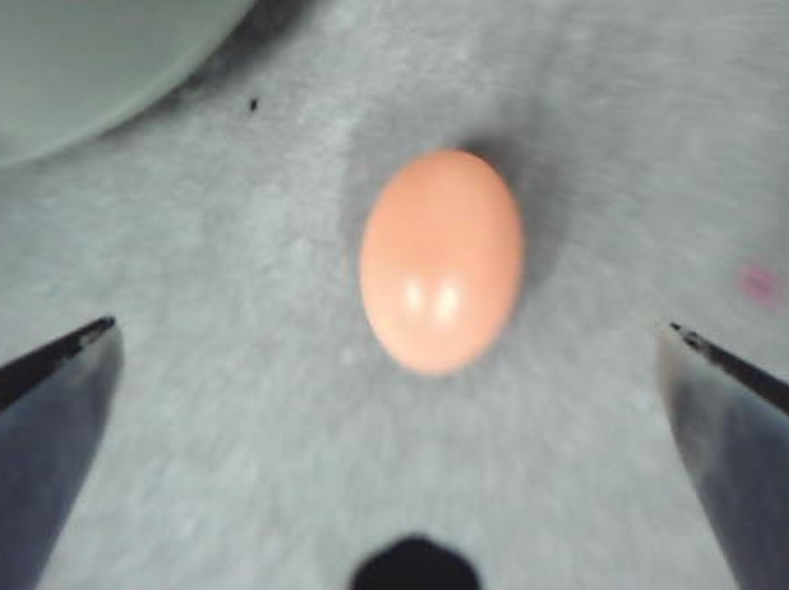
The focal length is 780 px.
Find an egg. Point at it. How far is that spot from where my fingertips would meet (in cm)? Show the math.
Where the fingertips would meet: pixel (404, 339), depth: about 13.4 cm
Egg: pixel (439, 269), depth: about 19.6 cm
Ahead = object depth - fingertip depth = 19.6 - 13.4 = 6.2 cm
Right of the fingertips: about 0.9 cm
Down from the fingertips: about -0.5 cm
Straight-line distance = sqrt(ahead^2 + right^2 + down^2) = sqrt(6.2^2 + 0.9^2 + (-0.5)^2) = 6.3 cm
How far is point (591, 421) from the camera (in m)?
0.218
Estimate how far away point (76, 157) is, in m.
0.259
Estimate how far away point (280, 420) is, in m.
0.235
